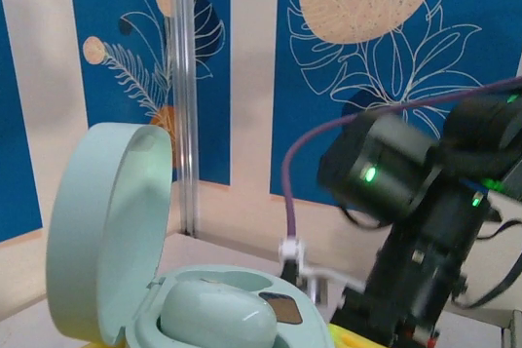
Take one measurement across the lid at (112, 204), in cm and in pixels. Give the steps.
Actual size ~ 3.6 cm
Opposite edges: (84, 340), (129, 124)
Apparent size = sqrt((129 - 84)**2 + (340 - 124)**2) = 221 px
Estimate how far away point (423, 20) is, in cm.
62.9
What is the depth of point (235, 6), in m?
0.808
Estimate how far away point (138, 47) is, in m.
0.808
